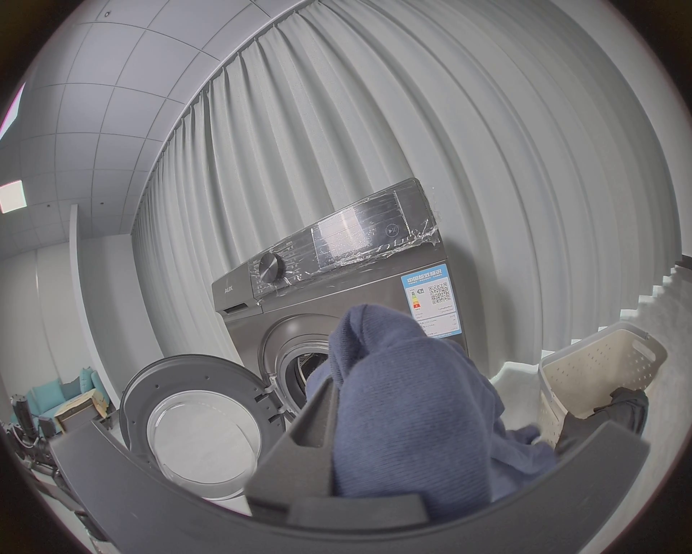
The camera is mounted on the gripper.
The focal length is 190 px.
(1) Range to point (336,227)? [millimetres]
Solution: 294 mm
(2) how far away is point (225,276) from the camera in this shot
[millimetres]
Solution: 450 mm
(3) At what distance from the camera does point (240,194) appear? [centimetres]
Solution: 103.1 cm
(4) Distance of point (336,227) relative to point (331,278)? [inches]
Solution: 3.3 in
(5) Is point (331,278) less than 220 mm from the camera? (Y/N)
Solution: N
